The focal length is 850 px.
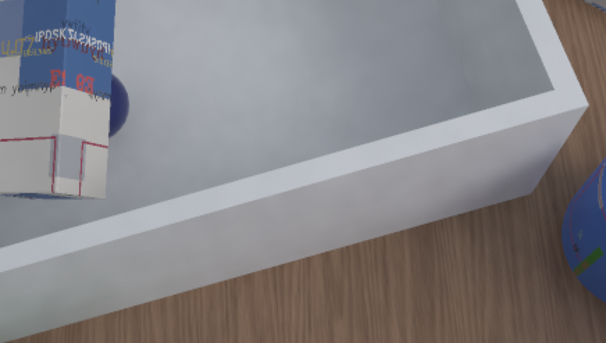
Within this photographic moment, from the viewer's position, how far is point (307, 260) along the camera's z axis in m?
0.46

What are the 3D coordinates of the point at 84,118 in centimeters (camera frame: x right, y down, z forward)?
(-10.5, -2.5, 40.2)

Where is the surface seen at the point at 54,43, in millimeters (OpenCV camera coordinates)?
(-117, -61, 394)

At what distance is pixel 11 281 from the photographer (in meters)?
0.36

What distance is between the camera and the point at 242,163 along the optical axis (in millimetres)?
478

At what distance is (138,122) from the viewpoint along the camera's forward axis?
489 mm

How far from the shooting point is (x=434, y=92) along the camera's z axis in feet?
1.59

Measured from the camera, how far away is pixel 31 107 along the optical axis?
1.298ft

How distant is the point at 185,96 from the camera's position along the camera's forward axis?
493mm

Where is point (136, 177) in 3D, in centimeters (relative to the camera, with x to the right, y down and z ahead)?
(-9.5, 0.3, 47.8)

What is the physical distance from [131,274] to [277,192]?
9.6cm

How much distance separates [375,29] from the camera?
0.50 meters

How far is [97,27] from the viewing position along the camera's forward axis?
0.41 meters
